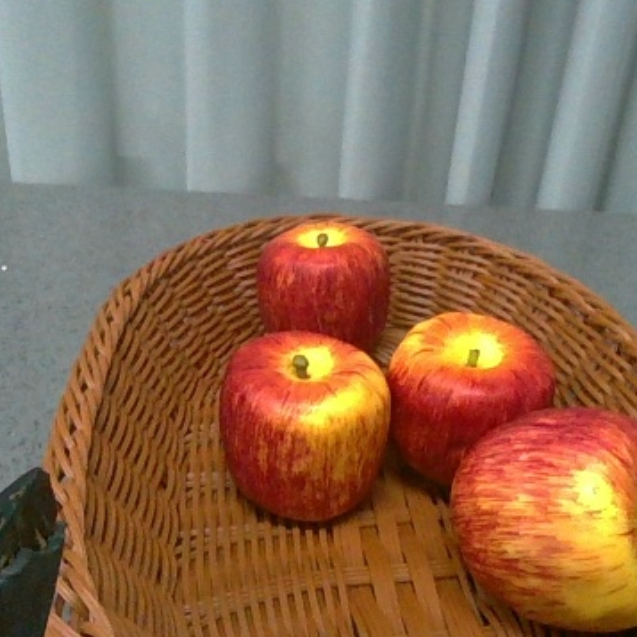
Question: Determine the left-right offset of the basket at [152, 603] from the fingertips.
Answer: left: 4.9 cm

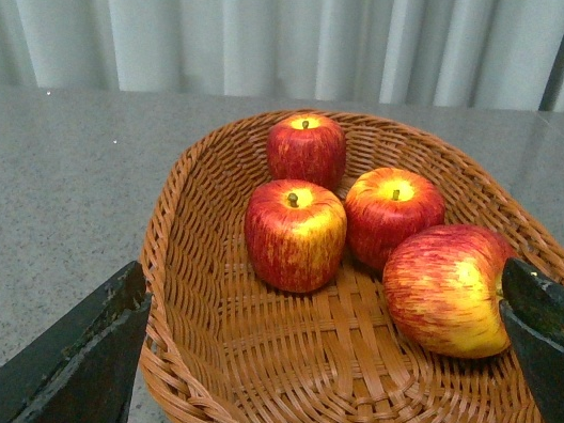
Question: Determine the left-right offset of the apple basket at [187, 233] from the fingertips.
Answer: left: 6.9 cm

